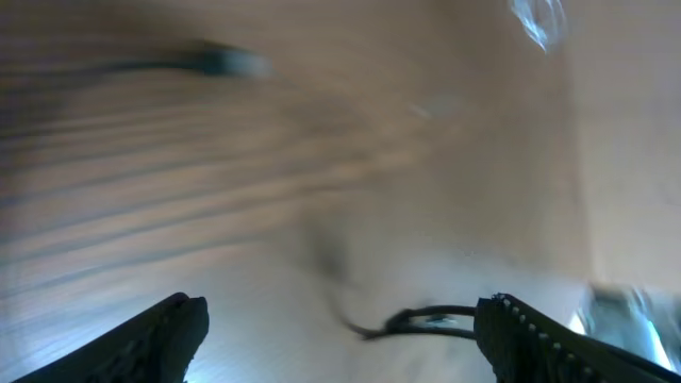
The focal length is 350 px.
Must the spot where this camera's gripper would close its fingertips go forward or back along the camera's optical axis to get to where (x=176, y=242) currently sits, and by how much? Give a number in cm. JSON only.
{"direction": "forward", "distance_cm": 9.3}

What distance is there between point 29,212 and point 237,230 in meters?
0.097

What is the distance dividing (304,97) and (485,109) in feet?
0.943

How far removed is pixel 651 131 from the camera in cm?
63.0

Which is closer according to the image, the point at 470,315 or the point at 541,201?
the point at 470,315

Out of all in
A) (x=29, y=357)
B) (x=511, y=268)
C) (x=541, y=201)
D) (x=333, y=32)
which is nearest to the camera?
(x=29, y=357)

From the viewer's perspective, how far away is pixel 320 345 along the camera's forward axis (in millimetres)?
252

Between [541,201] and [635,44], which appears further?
[635,44]

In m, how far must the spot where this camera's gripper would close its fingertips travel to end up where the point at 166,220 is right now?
0.131

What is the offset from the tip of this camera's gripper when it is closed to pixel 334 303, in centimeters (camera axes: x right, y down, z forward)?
(-0.5, 5.1, 16.8)

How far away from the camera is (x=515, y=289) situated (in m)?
0.487

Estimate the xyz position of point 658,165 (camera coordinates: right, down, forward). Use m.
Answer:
(0.591, -0.050, 0.641)

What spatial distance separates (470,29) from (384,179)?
0.826 feet

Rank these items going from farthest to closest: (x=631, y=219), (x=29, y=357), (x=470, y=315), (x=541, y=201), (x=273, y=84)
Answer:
(x=631, y=219) > (x=541, y=201) > (x=470, y=315) > (x=273, y=84) > (x=29, y=357)

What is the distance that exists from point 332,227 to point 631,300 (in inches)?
35.50

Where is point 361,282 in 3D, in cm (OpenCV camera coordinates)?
(1.5, 7.4, 28.2)

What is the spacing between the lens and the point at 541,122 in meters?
0.577

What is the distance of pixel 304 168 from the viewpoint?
9.74 inches

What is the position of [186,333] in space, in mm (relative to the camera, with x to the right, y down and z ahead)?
(-42, 38, 93)

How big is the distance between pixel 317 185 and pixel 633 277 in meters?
0.821

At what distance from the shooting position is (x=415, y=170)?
0.335 metres

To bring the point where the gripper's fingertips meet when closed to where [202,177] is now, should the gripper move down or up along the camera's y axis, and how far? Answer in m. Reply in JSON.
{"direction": "up", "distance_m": 0.042}

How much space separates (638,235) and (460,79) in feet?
1.968

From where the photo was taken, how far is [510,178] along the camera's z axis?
487 millimetres

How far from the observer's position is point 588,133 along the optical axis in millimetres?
698

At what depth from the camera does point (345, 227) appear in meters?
0.272
